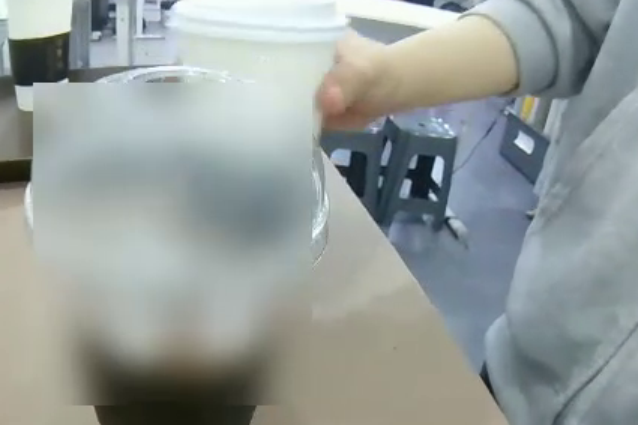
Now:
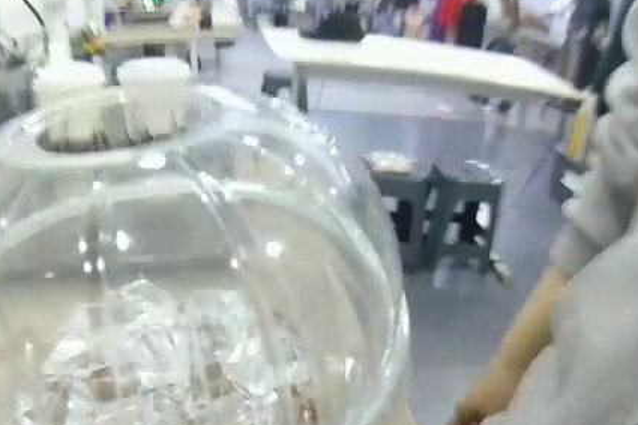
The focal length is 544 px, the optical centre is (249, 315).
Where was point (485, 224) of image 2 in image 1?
[440, 180]
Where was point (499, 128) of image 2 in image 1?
hidden
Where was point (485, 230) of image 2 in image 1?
[440, 186]
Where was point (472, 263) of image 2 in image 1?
[425, 219]
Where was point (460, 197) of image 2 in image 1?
[414, 151]
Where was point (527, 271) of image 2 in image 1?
[481, 228]
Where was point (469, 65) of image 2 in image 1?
[421, 16]
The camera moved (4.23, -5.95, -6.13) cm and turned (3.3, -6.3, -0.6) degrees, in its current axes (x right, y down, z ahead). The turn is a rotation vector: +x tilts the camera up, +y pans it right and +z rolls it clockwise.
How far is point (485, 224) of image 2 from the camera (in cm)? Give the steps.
Same point in image 1: (440, 180)
Lens distortion: too large to triangulate
Depth by eye ≈ 222.9 cm
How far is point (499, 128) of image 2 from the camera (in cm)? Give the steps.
Same point in image 1: hidden, so can't triangulate
Depth by eye ≈ 412.6 cm
